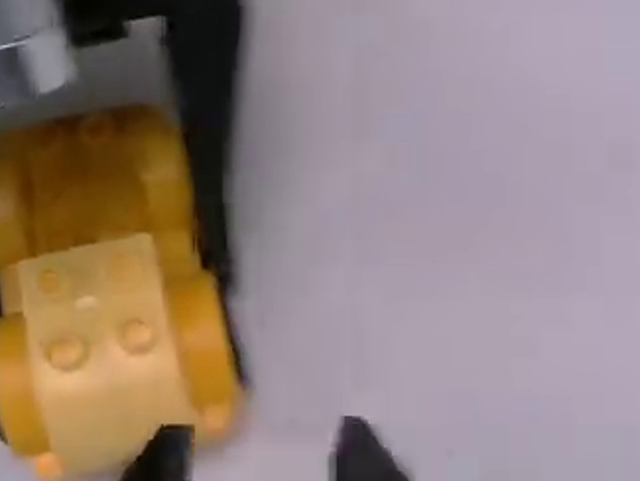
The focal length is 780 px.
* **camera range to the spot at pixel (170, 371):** 17 cm
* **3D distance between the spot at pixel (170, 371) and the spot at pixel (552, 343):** 11 cm
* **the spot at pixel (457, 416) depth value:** 21 cm
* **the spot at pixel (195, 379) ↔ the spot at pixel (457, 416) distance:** 7 cm
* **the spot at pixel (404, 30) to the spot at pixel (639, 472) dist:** 15 cm
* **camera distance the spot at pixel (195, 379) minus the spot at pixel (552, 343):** -4 cm
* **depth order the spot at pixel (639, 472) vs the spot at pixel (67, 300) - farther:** the spot at pixel (639, 472)
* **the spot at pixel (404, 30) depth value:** 25 cm
